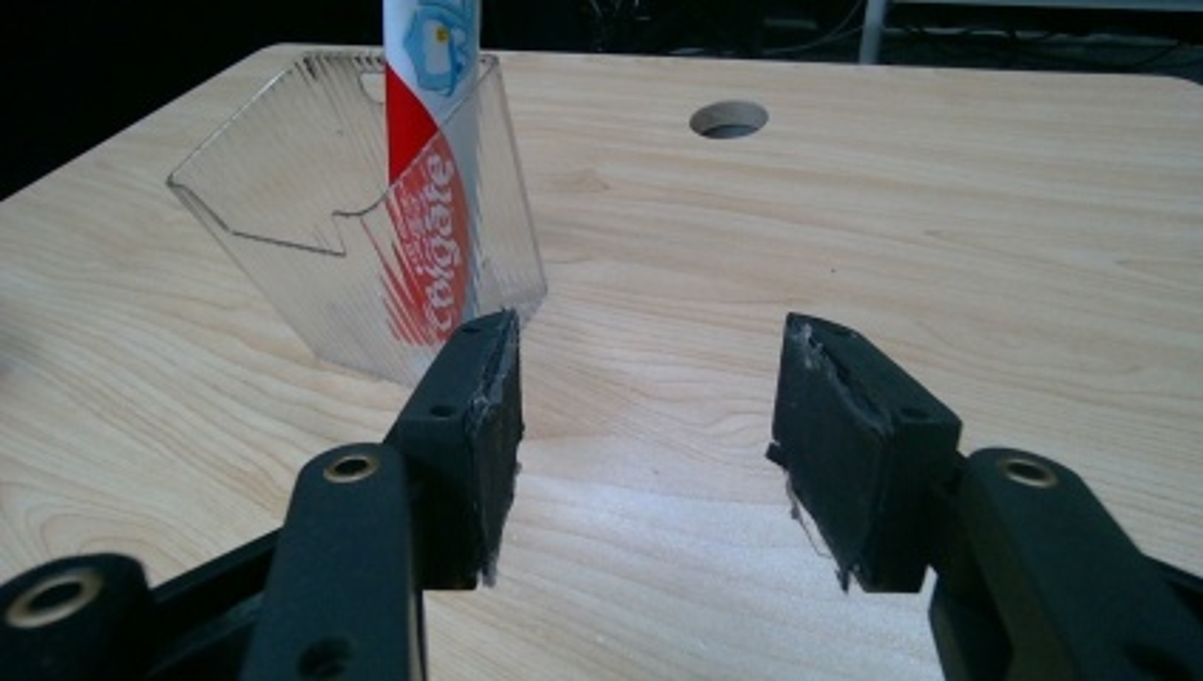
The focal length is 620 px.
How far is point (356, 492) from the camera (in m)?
0.064
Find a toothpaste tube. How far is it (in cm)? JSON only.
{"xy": [415, 46], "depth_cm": 20.0}
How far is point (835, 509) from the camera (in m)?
0.082
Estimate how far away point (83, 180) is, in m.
0.508
